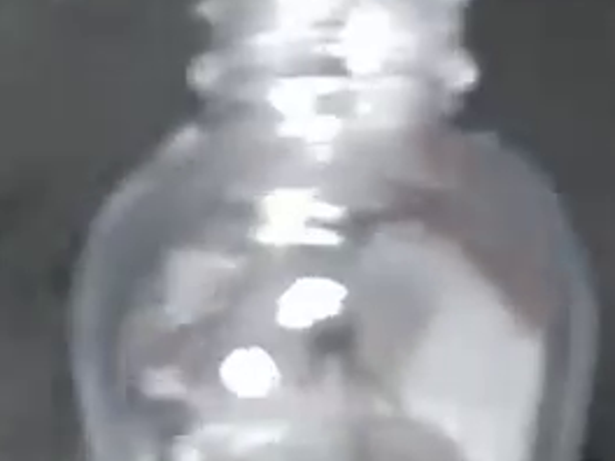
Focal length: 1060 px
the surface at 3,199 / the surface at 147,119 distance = 0.019 meters
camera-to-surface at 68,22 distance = 0.113 meters
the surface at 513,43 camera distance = 0.111 meters
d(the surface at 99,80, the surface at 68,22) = 0.006 meters
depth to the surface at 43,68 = 0.114 meters
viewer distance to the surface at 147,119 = 0.113 meters
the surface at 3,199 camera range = 0.118 meters
